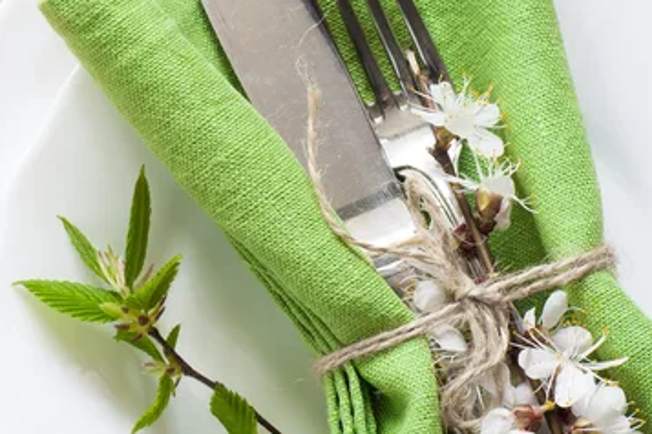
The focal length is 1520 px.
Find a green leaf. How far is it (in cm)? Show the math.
Position in the image: (137, 228)
Opposite edges: (130, 285), (143, 168)
Span in pixels = sqrt((143 - 130)**2 + (285 - 168)**2) = 118 px
True span ~ 2.8 cm
Depth = focal length * true span / span in pixels = 1520 * 2.8 / 118 = 36.1 cm
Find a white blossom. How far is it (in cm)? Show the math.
Position in the image: (561, 354)
Opposite edges: (543, 307), (583, 398)
Span in pixels = sqrt((583 - 543)**2 + (398 - 307)**2) = 99 px
True span ~ 2.1 cm
Depth = focal length * true span / span in pixels = 1520 * 2.1 / 99 = 32.2 cm
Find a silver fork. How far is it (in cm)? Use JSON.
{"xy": [404, 64], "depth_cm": 36.1}
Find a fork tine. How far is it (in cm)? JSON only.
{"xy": [347, 13], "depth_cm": 36.2}
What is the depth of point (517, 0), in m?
0.351
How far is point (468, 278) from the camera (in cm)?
33.1
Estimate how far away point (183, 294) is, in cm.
37.7
